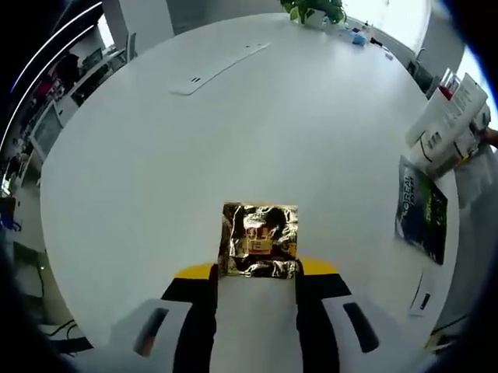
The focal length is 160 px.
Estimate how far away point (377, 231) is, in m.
0.127
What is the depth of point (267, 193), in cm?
14.7
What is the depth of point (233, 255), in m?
0.113
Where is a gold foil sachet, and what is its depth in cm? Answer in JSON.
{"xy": [258, 245], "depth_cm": 11.5}
